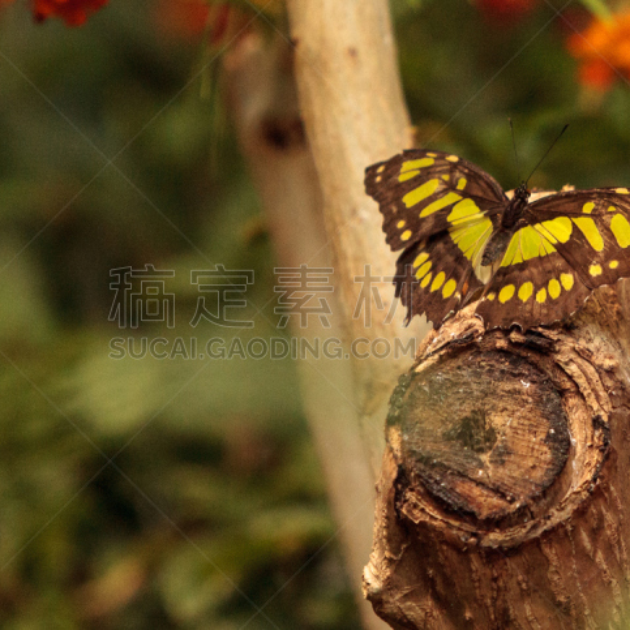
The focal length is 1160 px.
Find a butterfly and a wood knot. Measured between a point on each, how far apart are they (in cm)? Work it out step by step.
Butterfly: at (513, 240), depth ~ 30.2 cm
Wood knot: at (483, 435), depth ~ 25.6 cm
Offset across the image ~ 4.9 cm
Depth offset = 30.2 - 25.6 = 4.6 cm
Straight-line distance = sqrt(offset across the image**2 + depth offset**2) = sqrt(4.9**2 + 4.6**2) = 6.7 cm
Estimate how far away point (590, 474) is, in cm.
24.3
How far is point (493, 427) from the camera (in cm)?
25.7
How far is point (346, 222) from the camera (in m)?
0.327
